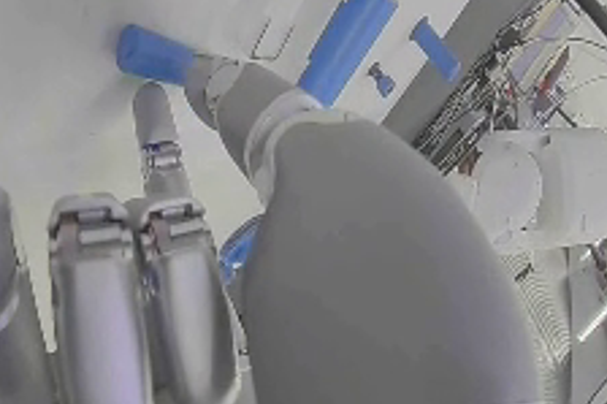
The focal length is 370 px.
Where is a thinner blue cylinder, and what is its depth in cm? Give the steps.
Position in the image: (353, 31)
Endpoints: (329, 24), (370, 51)
Apparent size = √((370 - 329)² + (51 - 24)²) = 49 px
Real size ≈ 2.4 cm
Depth = focal length × real size / apparent size = 370 × 2.4 / 49 = 18.1 cm
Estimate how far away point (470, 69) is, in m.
0.556
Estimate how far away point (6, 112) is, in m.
0.113
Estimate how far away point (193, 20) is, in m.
0.142
